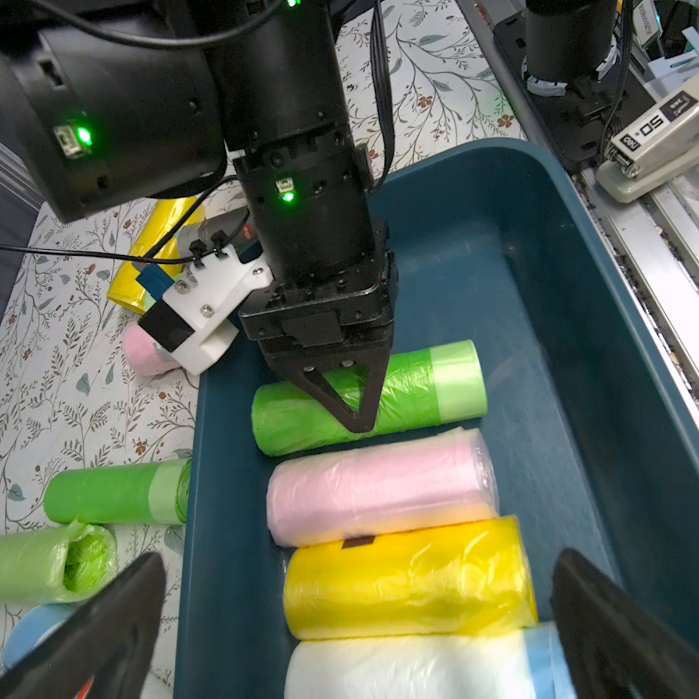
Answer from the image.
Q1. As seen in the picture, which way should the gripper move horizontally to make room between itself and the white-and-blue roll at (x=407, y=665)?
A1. left

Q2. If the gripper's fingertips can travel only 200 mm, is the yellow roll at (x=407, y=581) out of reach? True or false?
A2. false

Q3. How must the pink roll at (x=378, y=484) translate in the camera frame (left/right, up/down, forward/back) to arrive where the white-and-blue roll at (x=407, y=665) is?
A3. right: 12 mm, down: 68 mm and back: 29 mm

